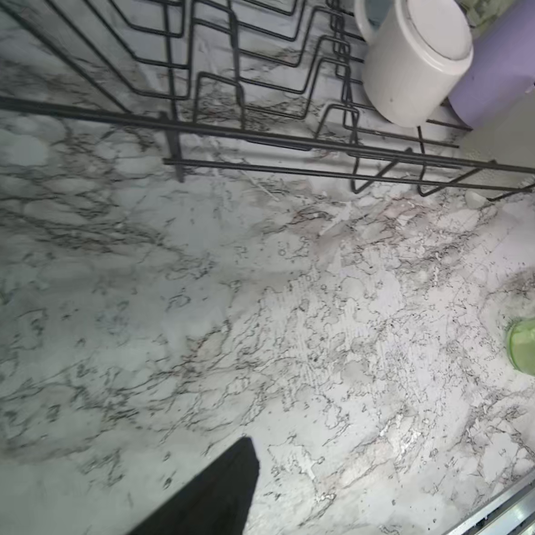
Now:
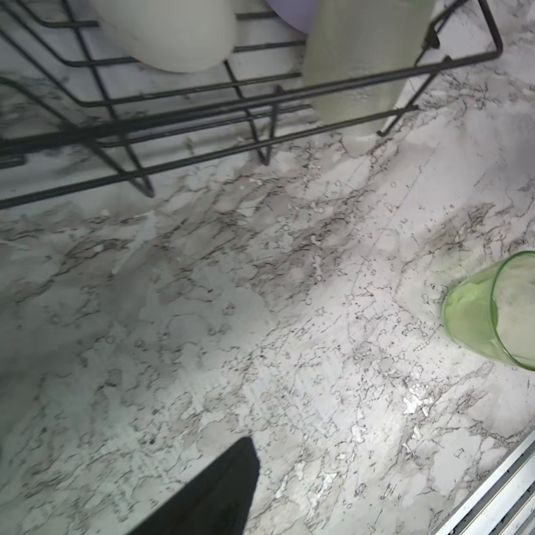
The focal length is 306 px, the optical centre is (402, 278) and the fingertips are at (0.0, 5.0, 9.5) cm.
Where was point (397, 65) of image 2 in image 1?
[531, 165]
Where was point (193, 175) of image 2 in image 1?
[377, 187]
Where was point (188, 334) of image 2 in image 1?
[352, 292]
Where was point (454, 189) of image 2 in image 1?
[526, 252]
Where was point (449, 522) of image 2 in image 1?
[487, 507]
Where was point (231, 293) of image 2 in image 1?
[382, 273]
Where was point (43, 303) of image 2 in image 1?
[278, 239]
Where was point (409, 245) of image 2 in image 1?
[493, 281]
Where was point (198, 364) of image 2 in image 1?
[354, 315]
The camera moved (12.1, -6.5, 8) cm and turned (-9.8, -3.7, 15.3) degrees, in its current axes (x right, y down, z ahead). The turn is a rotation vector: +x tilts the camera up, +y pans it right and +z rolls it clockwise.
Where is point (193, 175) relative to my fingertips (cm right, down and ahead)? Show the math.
Match in image 1: (377, 187)
Lens distortion: small
Corrected for the turn = (377, 187) rotated by (9.8, 3.7, -15.3) degrees = (364, 136)
Parallax in x = 364 - 193 = 171 px
Pixels from centre = 364 - 402 = -38 px
Depth = (focal length · move right - pixels from centre · move ahead) / parallax = (306 · 12.1 - (-38) · 8) / 171 = (3702.6 - (-304)) / 171 = 4006.6 / 171 = 23.4 cm
Right of the camera ≈ -16.1 cm
Down from the camera ≈ -7.5 cm
Offset = (right, down, depth) - fingertips = (-16.1, -7.5, 23.4) - (0.0, 5.0, 9.5) = (-16.1, -12.5, 13.9) cm
Would closing now pinch that exact spot? no
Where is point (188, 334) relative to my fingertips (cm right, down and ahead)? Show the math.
Match in image 1: (352, 292)
Lens distortion: small
Corrected for the turn = (352, 292) rotated by (9.8, 3.7, -15.3) degrees = (370, 250)
Parallax in x = 370 - 188 = 182 px
Pixels from centre = 370 - 402 = -32 px
Depth = (focal length · move right - pixels from centre · move ahead) / parallax = (306 · 12.1 - (-32) · 8) / 182 = (3702.6 - (-256)) / 182 = 3958.6 / 182 = 21.8 cm
Right of the camera ≈ -15.3 cm
Down from the camera ≈ 3.7 cm
Offset = (right, down, depth) - fingertips = (-15.3, 3.7, 21.8) - (0.0, 5.0, 9.5) = (-15.3, -1.3, 12.3) cm
Would closing now pinch that exact spot? no
